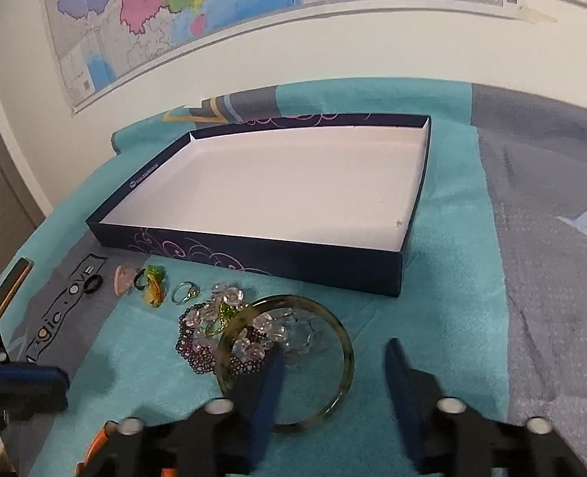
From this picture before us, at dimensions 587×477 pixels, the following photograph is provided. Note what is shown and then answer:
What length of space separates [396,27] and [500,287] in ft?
1.058

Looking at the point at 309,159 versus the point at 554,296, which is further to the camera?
the point at 309,159

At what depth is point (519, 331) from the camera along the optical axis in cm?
11.1

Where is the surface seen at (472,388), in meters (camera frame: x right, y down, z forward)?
(0.075, 0.062, 0.100)

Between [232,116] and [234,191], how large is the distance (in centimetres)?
23.6

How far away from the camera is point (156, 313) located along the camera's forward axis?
0.185 m

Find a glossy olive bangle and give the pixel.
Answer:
(326, 403)

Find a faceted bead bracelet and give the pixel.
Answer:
(241,349)

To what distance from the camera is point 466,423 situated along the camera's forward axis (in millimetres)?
58

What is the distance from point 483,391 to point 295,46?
1.393 ft

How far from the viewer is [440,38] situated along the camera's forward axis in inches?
10.72

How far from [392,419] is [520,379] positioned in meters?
0.062

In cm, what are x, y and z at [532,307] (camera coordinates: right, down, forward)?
(12.2, 3.2, 11.8)

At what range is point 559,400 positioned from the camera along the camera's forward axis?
79 mm

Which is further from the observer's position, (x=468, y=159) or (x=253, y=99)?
(x=253, y=99)

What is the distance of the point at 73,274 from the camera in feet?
0.840

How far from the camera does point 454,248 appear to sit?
162mm

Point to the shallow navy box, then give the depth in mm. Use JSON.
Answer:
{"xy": [252, 257], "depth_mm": 175}

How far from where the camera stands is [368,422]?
0.105 metres

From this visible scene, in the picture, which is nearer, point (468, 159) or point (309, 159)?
point (468, 159)
